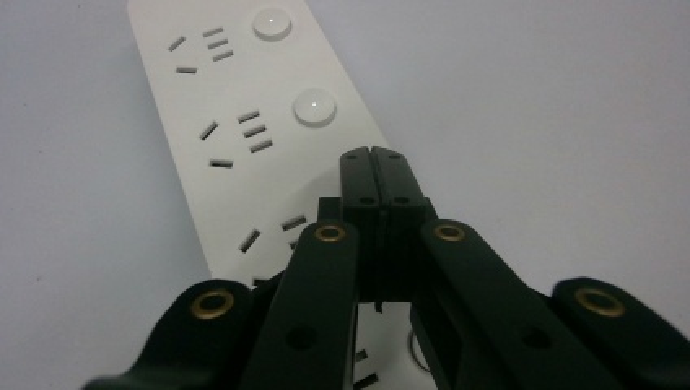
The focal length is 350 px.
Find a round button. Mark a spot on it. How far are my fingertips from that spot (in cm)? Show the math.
Where the fingertips would meet: pixel (360, 179), depth ≈ 10.8 cm
Round button: pixel (272, 20), depth ≈ 14.2 cm
Forward = object depth - fingertip depth = 14.2 - 10.8 = 3.4 cm
Right of the fingertips ≈ -3.4 cm
Down from the fingertips ≈ -6.6 cm
Straight-line distance = √(forward² + right² + down²) = √(3.4² + (-3.4)² + (-6.6)²) = 8.2 cm
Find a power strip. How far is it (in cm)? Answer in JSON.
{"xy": [264, 112], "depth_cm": 12.6}
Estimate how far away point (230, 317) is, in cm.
5.9
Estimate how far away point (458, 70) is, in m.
0.17
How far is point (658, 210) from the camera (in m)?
0.14
